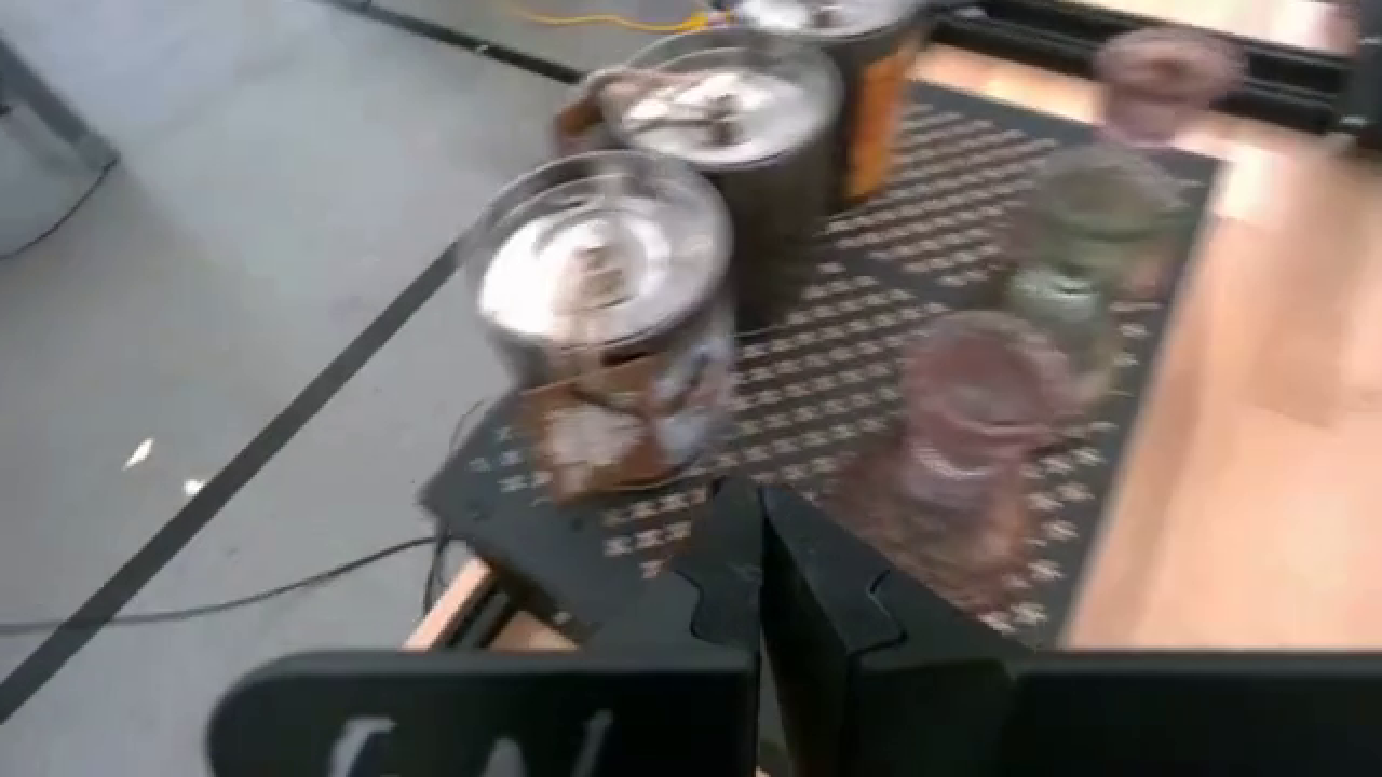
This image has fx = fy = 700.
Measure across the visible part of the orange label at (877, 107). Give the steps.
Physical span ≈ 6.2 cm
Opposite edges: (858, 195), (890, 54)
Span in the image = √((890 - 858)² + (195 - 54)²) = 145 px
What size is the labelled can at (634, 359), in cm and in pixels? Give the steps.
Physical span ≈ 10.8 cm
Opposite edges: (567, 158), (671, 469)
Span in the image = √((671 - 567)² + (469 - 158)²) = 328 px
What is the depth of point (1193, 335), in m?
0.435
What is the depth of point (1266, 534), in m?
0.363
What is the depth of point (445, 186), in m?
1.831
